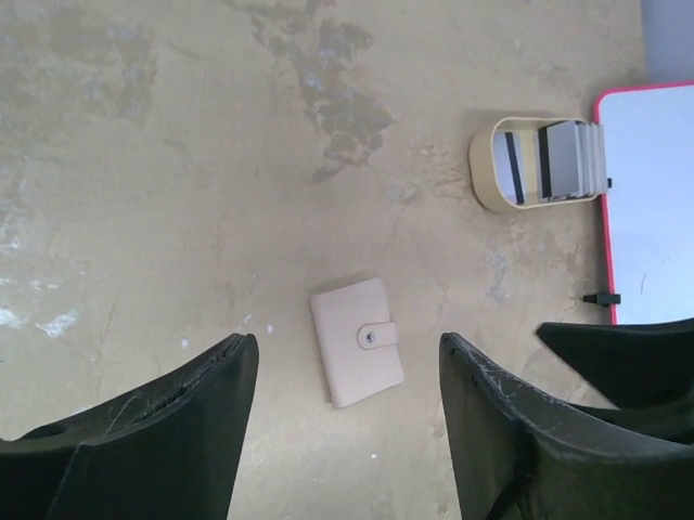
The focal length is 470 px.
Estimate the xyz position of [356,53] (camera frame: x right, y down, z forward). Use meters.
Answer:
(0.010, -0.208, 0.469)

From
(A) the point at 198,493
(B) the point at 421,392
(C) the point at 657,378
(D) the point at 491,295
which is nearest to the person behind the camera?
(A) the point at 198,493

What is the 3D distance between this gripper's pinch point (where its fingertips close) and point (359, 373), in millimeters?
293

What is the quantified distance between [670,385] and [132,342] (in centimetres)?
36.6

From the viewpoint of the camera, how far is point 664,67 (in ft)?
2.385

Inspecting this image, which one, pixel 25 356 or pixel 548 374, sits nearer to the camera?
pixel 25 356

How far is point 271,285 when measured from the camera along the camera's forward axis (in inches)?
16.35

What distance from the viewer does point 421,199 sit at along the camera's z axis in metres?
0.494

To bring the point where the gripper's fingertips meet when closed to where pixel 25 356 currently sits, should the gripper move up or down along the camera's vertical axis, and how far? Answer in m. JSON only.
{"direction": "down", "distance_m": 0.041}

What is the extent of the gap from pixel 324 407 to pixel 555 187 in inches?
14.72

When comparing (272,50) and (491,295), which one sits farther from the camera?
(491,295)

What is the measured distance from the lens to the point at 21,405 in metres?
0.331

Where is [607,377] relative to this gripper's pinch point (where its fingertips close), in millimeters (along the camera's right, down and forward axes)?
(161, 46, 129)

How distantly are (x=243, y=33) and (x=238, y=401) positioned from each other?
0.383 m

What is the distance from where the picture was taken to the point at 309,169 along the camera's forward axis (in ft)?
1.440

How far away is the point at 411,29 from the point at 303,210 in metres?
0.242

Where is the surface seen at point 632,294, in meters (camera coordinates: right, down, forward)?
(0.365, 0.044, 0.572)

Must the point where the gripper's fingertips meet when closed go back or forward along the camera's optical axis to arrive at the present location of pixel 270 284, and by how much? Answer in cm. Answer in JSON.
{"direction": "forward", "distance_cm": 26.7}

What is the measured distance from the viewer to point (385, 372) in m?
0.442

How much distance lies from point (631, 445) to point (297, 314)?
0.374m

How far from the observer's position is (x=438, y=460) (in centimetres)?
48.4

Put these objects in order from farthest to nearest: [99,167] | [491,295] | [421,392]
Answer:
[491,295], [421,392], [99,167]

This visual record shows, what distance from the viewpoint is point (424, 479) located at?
474mm

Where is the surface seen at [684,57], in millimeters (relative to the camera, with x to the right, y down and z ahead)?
(532, -318, 701)

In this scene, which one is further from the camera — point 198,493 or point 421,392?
point 421,392

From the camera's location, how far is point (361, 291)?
17.44 inches

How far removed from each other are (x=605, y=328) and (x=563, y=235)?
352 millimetres
